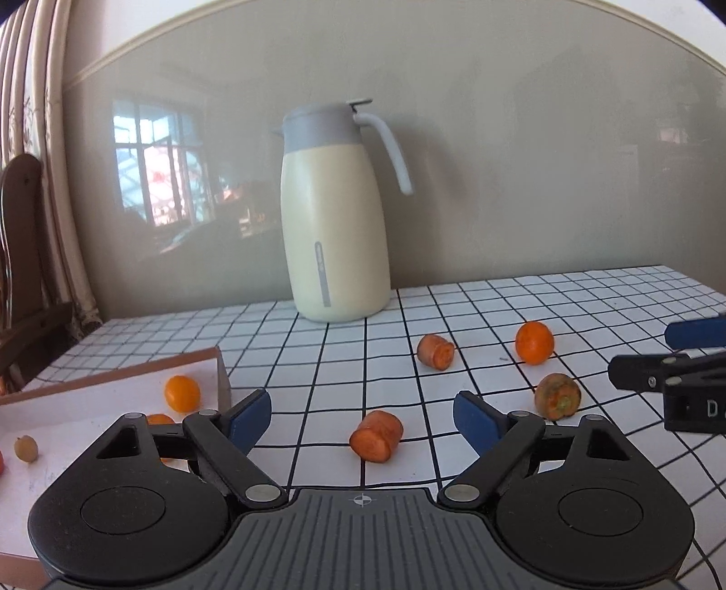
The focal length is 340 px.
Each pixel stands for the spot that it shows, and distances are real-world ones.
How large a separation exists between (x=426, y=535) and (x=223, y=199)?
1.886ft

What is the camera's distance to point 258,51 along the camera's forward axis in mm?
417

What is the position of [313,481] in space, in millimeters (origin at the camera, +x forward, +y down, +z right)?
(201, 108, -32)

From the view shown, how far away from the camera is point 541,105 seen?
0.437m

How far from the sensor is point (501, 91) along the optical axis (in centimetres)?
43.5

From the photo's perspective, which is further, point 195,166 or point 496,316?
point 195,166

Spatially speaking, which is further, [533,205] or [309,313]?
[533,205]

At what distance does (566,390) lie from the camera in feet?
0.695

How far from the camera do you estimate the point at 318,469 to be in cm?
21.1

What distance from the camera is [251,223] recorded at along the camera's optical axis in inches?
20.81

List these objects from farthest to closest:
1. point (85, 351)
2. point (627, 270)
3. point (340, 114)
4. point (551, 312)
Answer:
point (627, 270)
point (85, 351)
point (551, 312)
point (340, 114)

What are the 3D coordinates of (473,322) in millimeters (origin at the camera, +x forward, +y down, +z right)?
(389, 9, 130)

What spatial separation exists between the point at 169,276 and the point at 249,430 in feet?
1.866

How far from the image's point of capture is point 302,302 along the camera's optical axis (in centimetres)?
43.5

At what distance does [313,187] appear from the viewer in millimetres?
373

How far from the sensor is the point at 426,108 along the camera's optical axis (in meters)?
0.454

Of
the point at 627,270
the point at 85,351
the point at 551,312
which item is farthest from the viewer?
the point at 627,270

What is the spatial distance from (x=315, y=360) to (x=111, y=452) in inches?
11.21

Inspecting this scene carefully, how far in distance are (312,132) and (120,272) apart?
500mm

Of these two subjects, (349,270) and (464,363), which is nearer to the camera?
(464,363)

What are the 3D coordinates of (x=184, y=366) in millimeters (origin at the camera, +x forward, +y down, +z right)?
(283, 49, -166)

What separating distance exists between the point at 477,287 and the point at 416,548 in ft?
1.580

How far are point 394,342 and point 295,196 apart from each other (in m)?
0.207
